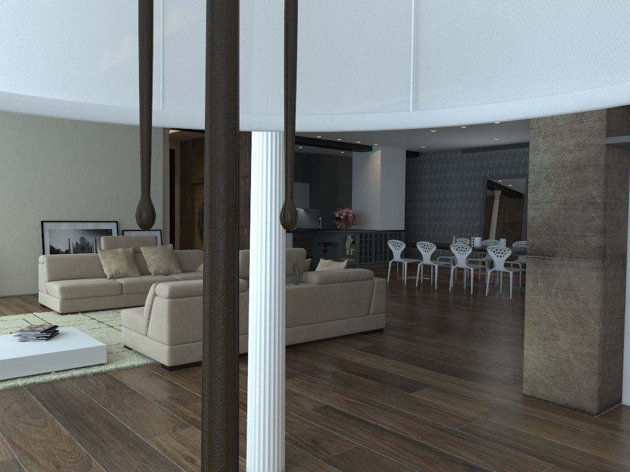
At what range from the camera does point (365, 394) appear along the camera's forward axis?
387 cm

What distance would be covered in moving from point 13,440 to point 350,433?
6.17 feet

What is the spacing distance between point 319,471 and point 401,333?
3361mm

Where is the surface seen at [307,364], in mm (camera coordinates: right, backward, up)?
(-60, -4638, -1096)

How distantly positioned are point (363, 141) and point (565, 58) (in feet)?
40.1

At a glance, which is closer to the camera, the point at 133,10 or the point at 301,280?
the point at 133,10

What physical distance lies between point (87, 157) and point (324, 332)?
559 cm

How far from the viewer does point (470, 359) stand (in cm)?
486

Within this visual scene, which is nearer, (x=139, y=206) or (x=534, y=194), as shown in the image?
(x=139, y=206)

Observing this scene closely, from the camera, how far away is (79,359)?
14.3ft

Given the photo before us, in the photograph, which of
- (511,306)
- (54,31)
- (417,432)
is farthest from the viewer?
(511,306)

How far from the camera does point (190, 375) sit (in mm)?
4275

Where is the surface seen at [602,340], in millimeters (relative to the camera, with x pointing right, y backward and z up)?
(1850, -3509, -671)

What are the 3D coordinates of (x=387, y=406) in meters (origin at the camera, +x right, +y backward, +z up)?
(0.49, -3.64, -1.14)

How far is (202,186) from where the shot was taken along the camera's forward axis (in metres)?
12.5

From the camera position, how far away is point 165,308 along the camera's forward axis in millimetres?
4360

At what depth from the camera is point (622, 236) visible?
3.66 m

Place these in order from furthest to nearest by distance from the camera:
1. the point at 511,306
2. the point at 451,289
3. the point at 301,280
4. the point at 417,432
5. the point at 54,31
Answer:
the point at 451,289
the point at 511,306
the point at 301,280
the point at 417,432
the point at 54,31

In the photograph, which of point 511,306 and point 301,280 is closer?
point 301,280

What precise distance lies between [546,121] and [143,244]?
597 cm

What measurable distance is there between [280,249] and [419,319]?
4.46 metres

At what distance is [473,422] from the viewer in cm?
337

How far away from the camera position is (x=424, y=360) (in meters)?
4.82
